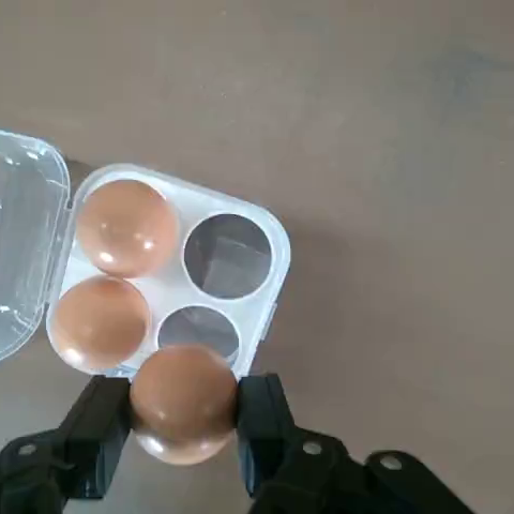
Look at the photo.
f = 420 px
<question>Estimate the brown egg seen at (126, 229)'s real width, not how big it looks in the image. Answer in cm.</question>
<answer>4.2</answer>
<question>How far away does the brown egg seen at (126, 229) sit from the point where this was shot, in cm?</question>
<answer>16.7</answer>
